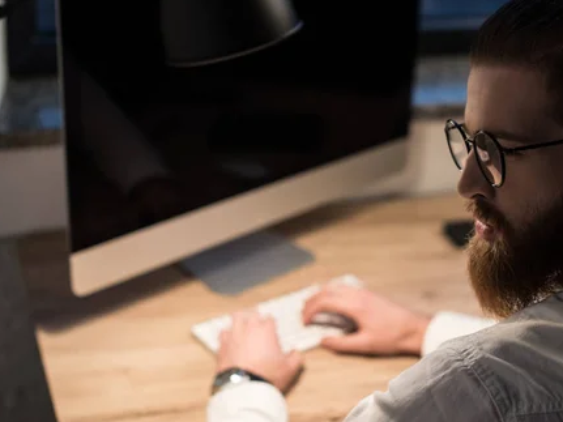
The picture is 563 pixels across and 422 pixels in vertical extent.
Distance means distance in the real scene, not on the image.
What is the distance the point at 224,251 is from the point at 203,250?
0.18ft

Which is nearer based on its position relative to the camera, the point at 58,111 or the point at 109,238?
the point at 109,238

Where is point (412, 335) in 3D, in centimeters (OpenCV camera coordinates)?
(18, 17, 146)

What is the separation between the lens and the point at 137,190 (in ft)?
4.89

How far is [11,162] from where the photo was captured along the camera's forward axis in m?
1.72

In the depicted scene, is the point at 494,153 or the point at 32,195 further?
the point at 32,195

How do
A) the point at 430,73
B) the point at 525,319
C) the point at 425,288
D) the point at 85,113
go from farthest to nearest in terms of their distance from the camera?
the point at 430,73 > the point at 425,288 > the point at 85,113 > the point at 525,319

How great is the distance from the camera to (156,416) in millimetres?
1327

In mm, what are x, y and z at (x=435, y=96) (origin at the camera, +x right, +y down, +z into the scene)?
(288, -215, 1990)

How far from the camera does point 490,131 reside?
3.33 ft

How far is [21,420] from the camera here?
1822 mm

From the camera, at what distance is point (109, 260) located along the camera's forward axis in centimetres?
149

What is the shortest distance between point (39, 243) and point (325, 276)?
47 cm

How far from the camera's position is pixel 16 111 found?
1762 mm

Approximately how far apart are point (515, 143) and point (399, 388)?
254 millimetres

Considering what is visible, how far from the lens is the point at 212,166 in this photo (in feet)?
5.15

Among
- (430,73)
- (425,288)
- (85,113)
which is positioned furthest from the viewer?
(430,73)

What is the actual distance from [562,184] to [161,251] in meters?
0.71

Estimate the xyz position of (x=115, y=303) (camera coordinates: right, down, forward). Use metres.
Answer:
(-0.24, 0.14, 1.58)

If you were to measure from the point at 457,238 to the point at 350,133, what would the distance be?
0.25 m

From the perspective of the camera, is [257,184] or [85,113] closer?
[85,113]

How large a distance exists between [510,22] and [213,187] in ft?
2.24

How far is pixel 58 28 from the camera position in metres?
1.32
